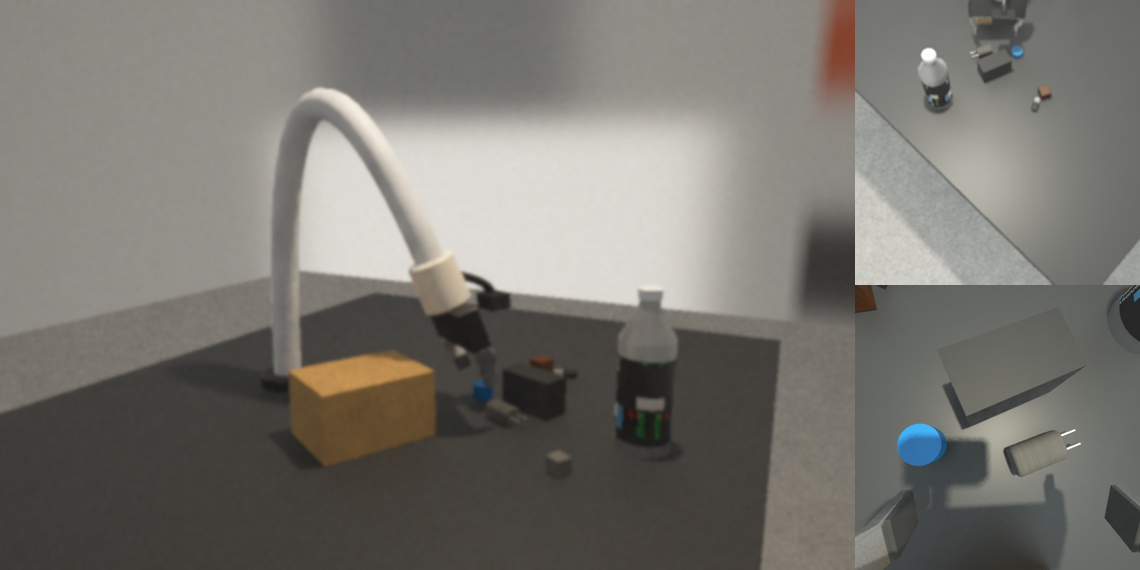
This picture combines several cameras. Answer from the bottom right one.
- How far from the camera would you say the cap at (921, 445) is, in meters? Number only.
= 0.123
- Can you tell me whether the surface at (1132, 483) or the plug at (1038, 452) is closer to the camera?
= plug at (1038, 452)
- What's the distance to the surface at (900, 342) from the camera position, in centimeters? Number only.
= 15.1
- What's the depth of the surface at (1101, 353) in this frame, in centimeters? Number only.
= 17.6
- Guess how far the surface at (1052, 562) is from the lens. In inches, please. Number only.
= 5.8
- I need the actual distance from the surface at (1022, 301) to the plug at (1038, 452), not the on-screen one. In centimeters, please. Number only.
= 15.7
